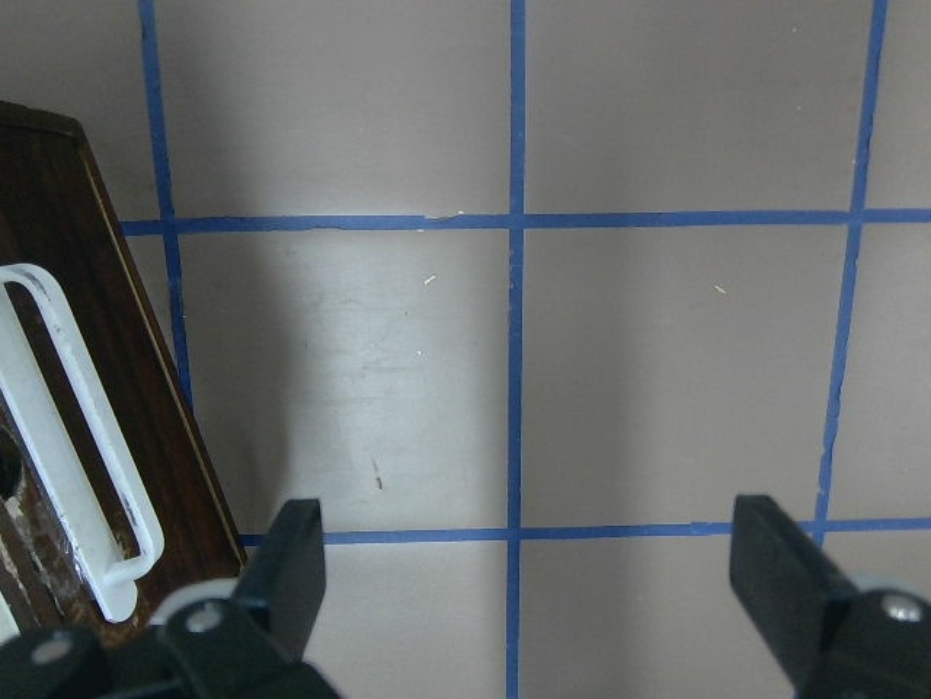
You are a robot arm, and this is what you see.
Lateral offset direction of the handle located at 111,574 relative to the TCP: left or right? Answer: Left
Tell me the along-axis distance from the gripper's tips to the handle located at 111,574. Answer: Roughly 16 cm
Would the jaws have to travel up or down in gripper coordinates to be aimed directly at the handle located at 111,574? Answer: Down
